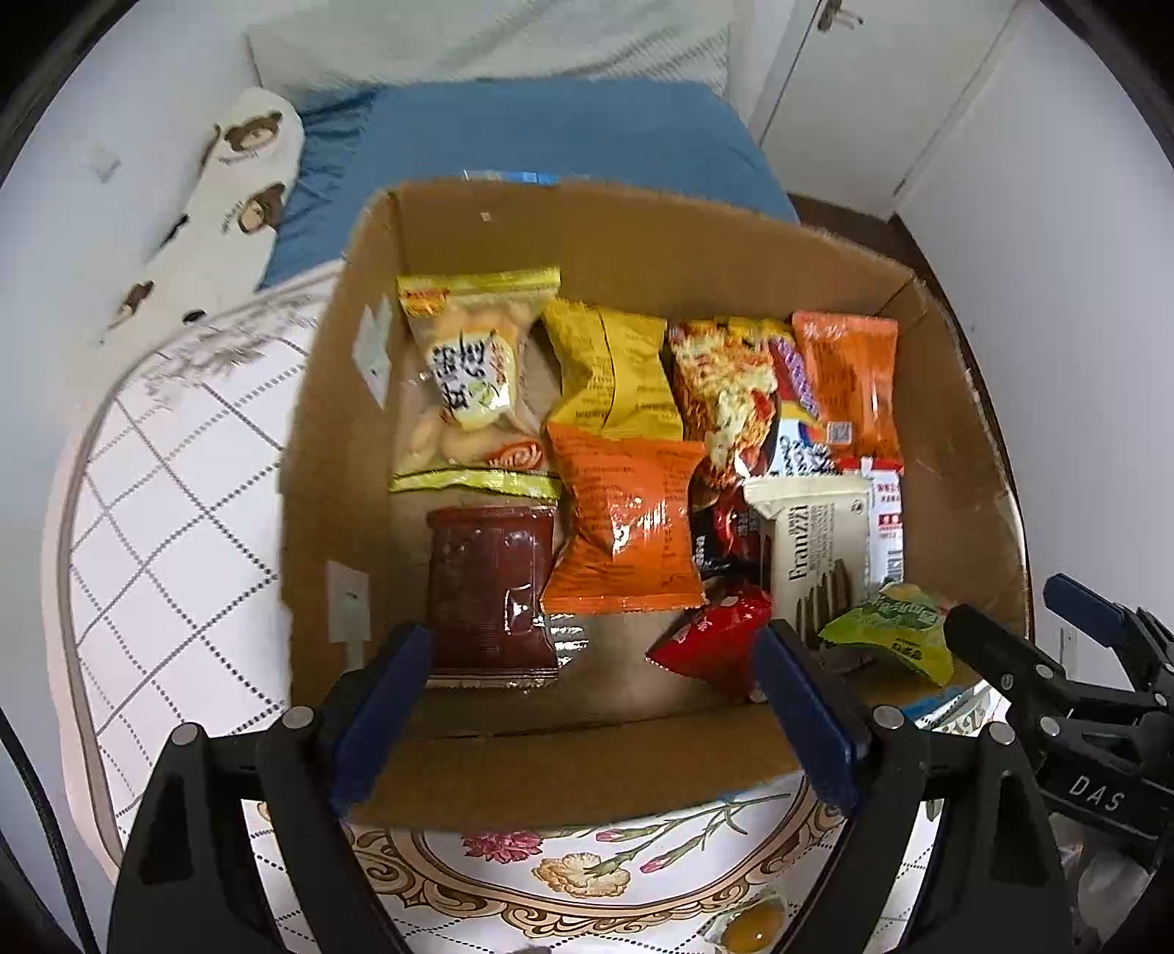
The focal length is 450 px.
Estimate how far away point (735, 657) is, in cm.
20.1
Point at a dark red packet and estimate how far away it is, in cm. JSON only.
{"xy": [489, 595], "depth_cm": 20.0}
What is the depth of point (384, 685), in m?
0.08
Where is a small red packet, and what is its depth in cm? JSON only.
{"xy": [716, 635], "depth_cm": 20.0}
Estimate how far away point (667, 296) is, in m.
0.25
